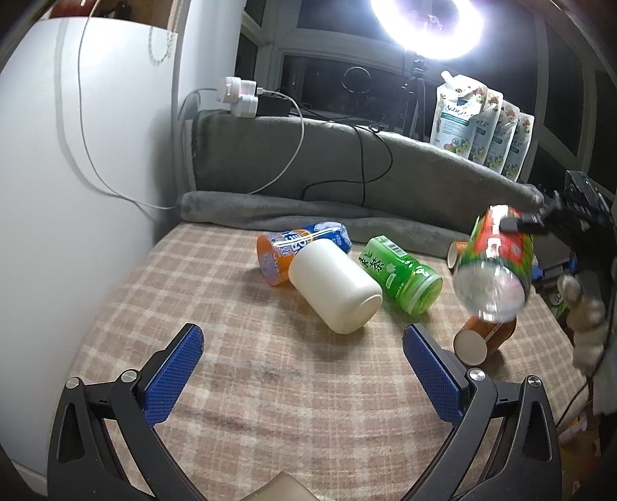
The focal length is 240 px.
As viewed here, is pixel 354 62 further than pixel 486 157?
Yes

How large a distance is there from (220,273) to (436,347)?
0.915ft

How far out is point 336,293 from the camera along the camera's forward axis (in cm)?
22.6

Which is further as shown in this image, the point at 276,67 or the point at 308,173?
the point at 276,67

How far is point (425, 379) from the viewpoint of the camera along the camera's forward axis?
0.078 metres

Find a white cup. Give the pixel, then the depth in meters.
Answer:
[333,285], 0.230 meters

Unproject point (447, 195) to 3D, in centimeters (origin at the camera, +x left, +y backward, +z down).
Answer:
(-27.5, -38.7, -11.7)

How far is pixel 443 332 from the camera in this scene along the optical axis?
0.864 feet

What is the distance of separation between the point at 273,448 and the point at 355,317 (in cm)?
14.5

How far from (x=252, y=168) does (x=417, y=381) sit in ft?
1.341

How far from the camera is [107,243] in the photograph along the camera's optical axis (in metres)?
0.263

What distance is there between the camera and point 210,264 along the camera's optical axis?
317 millimetres

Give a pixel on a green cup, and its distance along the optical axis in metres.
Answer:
(401,273), 0.275 metres

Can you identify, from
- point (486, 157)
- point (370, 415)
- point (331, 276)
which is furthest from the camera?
point (486, 157)

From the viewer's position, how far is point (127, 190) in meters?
0.291

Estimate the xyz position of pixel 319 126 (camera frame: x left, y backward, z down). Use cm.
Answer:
(-2.4, -35.2, -21.7)

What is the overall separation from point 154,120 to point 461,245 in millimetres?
587

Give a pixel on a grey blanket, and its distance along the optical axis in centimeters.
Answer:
[328,170], 39.1 centimeters

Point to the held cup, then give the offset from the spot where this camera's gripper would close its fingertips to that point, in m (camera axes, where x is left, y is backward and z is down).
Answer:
(483, 340), offset (-0.193, -0.060, 0.055)

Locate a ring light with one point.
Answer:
[427, 23]

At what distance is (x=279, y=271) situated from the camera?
0.269 m

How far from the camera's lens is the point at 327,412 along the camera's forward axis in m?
0.174

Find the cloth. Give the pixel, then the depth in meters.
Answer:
(231,308), 0.259 meters
